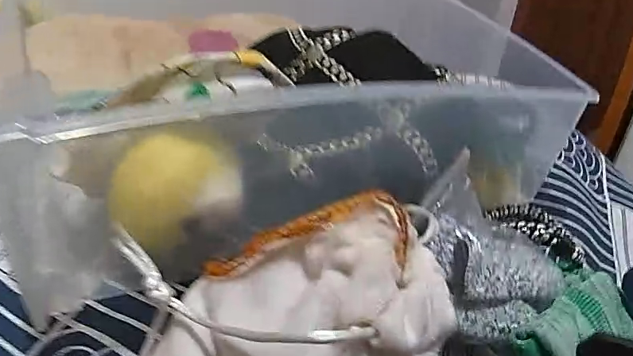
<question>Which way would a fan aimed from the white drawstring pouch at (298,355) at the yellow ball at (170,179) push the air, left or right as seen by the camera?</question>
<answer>left</answer>
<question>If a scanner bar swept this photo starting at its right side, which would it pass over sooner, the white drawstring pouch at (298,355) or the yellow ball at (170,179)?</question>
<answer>the white drawstring pouch</answer>
